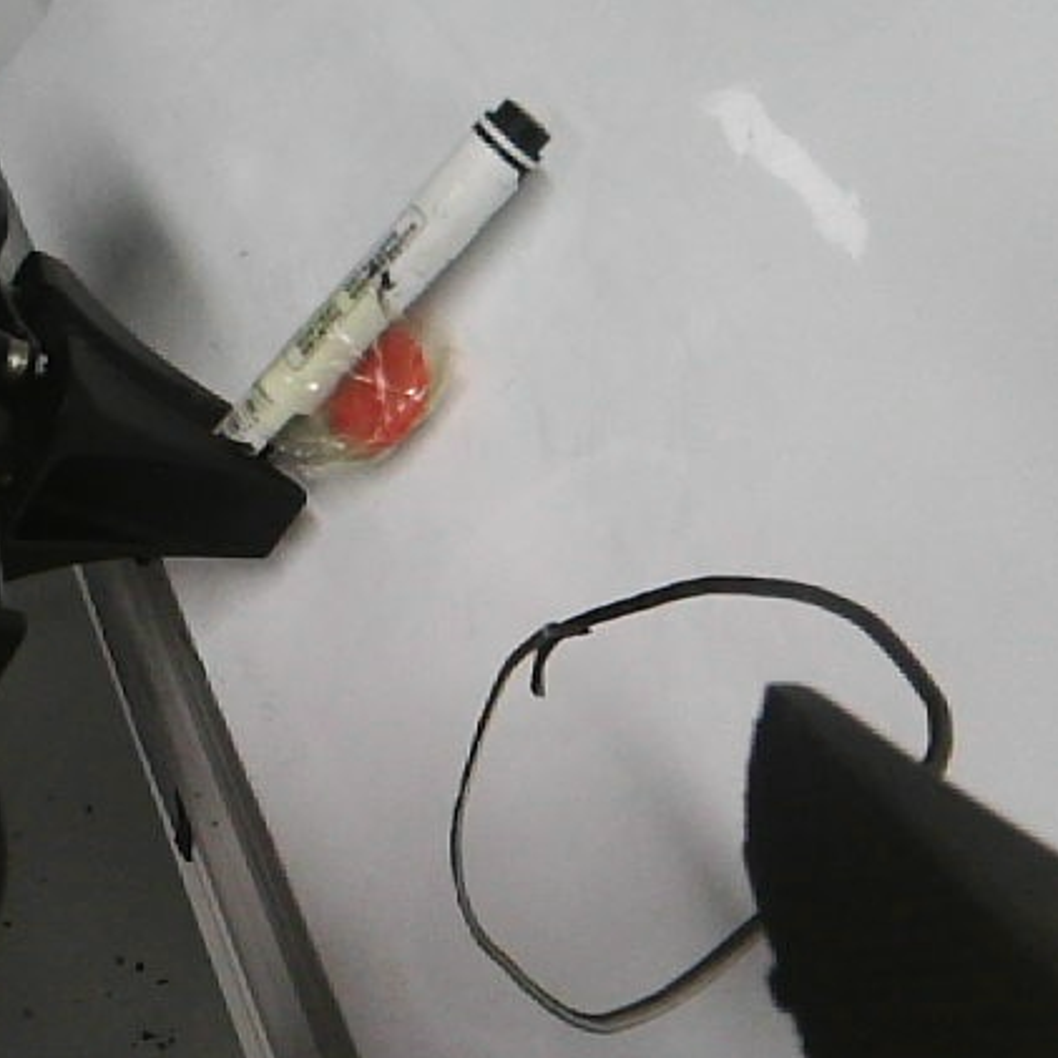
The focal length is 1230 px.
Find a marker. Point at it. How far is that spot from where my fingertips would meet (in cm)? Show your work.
Where the fingertips would meet: pixel (386, 787), depth ≈ 11.7 cm
Marker: pixel (473, 184), depth ≈ 26.7 cm
Ahead = object depth − fingertip depth = 26.7 − 11.7 = 15.0 cm
Right of the fingertips ≈ 2.0 cm
Down from the fingertips ≈ -9.0 cm
Straight-line distance = √(ahead² + right² + down²) = √(15.0² + 2.0² + (-9.0)²) = 17.6 cm
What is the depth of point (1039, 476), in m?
0.195
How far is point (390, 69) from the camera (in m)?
0.304
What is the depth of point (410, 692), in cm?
27.2
